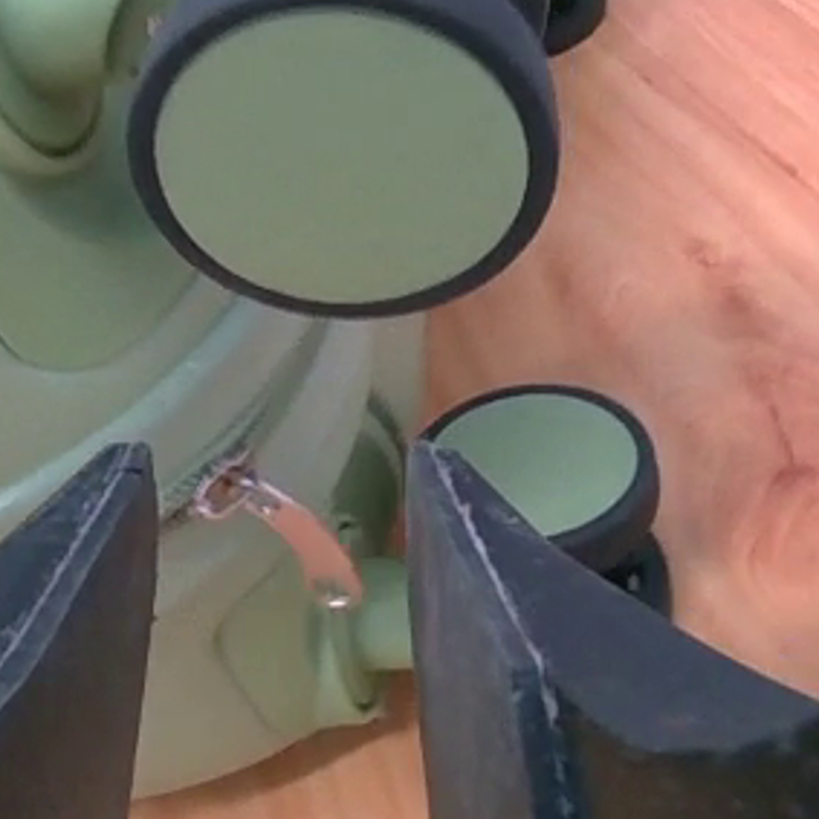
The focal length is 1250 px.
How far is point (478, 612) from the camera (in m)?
0.093
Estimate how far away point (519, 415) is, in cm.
28.2
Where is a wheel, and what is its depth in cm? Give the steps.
Position in the image: (340, 146)
Edge pixels: (128, 124), (557, 124)
Size in pixels = 557 - 128 = 429 px
True size ~ 5.2 cm
Distance = focal length * true size / size in pixels = 1250 * 5.2 / 429 = 15.2 cm
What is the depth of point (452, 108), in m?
0.147
